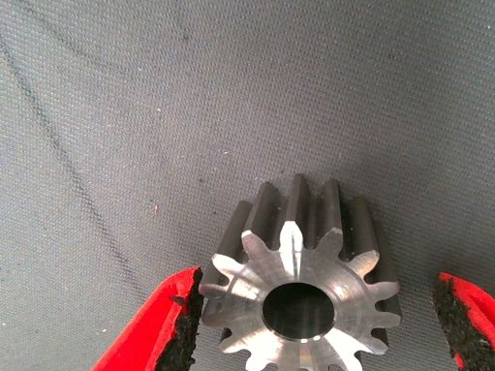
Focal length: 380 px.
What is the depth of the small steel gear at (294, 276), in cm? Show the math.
Real span ≈ 4.1 cm
Edge pixels: (221, 241), (395, 326)
Span in pixels = √((395 - 221)² + (326 - 241)²) = 194 px
Distance from the camera = focal length · real span / span in pixels = 380 · 4.1 / 194 = 8.0 cm
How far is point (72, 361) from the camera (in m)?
0.133
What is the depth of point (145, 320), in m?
0.072
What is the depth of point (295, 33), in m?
0.082
